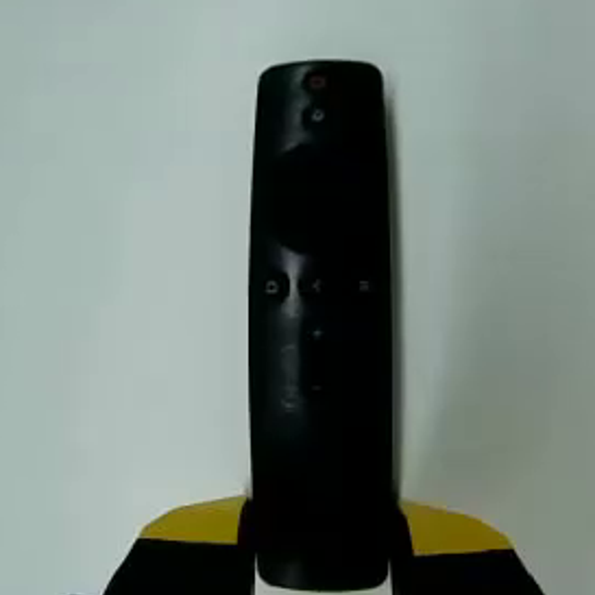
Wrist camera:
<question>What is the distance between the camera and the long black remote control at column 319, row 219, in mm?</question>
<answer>113 millimeters</answer>
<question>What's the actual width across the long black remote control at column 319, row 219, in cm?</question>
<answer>3.5 centimeters</answer>
